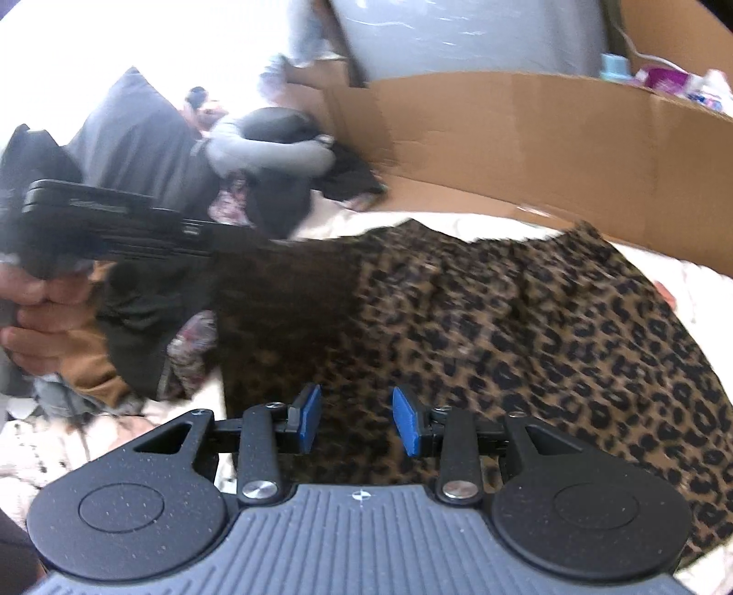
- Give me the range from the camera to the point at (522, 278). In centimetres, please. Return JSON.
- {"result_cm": 33.1}
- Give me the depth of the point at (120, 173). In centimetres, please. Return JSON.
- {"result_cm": 45.6}
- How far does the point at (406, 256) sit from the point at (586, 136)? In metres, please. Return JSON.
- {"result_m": 0.287}
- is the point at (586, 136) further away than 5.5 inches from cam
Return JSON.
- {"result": true}
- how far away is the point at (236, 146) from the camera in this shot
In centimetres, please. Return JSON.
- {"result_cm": 51.5}
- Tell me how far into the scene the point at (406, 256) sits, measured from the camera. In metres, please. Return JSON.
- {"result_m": 0.415}
